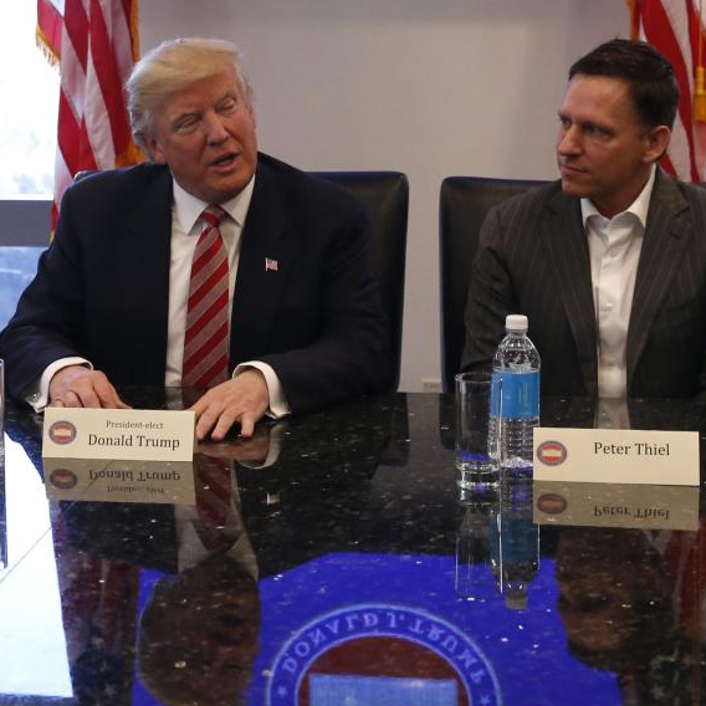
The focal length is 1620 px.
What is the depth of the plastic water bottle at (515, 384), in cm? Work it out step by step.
Edge pixels: (515, 313), (514, 471)
Physical span ~ 19.5 cm
Span in the image = sqrt((515 - 514)**2 + (471 - 313)**2) = 158 px
Depth = focal length * physical span / span in the image = 1620 * 19.5 / 158 = 199.9 cm
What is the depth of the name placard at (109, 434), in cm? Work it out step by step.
Edge pixels: (41, 433), (194, 437)
Physical span ~ 20.3 cm
Span in the image = sqrt((194 - 41)**2 + (437 - 433)**2) = 153 px
Depth = focal length * physical span / span in the image = 1620 * 20.3 / 153 = 214.9 cm
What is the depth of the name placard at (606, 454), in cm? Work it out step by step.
Edge pixels: (534, 454), (699, 459)
Physical span ~ 20.4 cm
Span in the image = sqrt((699 - 534)**2 + (459 - 454)**2) = 165 px
Depth = focal length * physical span / span in the image = 1620 * 20.4 / 165 = 200.3 cm
